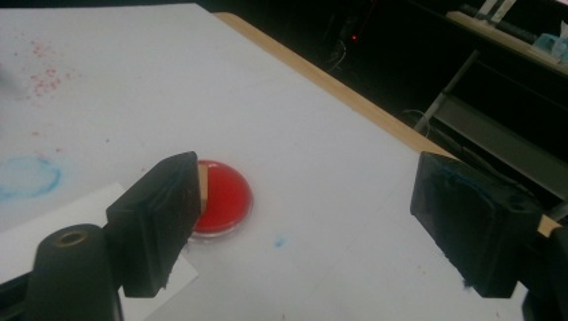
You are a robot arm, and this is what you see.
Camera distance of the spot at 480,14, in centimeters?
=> 122.2cm from the camera.
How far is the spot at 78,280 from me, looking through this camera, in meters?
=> Its depth is about 0.050m.
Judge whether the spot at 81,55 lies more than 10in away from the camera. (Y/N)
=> Y.
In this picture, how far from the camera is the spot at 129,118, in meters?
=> That's 0.305m.
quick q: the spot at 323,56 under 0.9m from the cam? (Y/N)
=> N.
